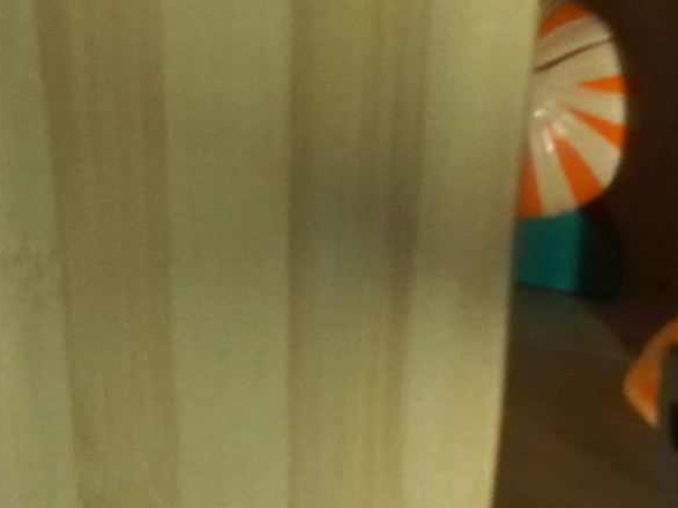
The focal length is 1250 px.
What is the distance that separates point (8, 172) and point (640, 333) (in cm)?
17.0

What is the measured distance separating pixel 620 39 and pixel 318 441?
165 millimetres

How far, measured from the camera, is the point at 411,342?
21.1 centimetres

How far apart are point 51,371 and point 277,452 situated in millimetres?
46

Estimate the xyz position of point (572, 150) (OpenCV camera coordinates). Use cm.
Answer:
(5.7, -2.5, 30.4)

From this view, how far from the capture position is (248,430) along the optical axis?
0.230 meters

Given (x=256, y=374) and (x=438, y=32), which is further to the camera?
(x=256, y=374)

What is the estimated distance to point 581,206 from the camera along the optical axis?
1.124 feet

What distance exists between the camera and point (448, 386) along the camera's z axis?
21.2 centimetres

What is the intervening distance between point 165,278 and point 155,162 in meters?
0.022

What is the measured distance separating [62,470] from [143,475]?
1.8cm

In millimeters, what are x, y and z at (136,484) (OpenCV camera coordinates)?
(-39, 45, 244)

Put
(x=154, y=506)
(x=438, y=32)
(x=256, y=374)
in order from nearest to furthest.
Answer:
(x=438, y=32) → (x=256, y=374) → (x=154, y=506)

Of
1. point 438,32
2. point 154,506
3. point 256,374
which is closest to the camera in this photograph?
point 438,32

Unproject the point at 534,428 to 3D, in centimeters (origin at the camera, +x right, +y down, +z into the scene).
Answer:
(4.2, 3.8, 26.7)

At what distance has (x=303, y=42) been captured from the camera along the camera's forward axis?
197 mm

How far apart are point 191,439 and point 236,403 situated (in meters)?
0.013

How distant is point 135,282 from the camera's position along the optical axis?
225 mm

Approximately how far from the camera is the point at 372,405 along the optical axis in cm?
21.9

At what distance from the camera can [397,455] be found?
221mm

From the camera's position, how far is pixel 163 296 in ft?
0.736
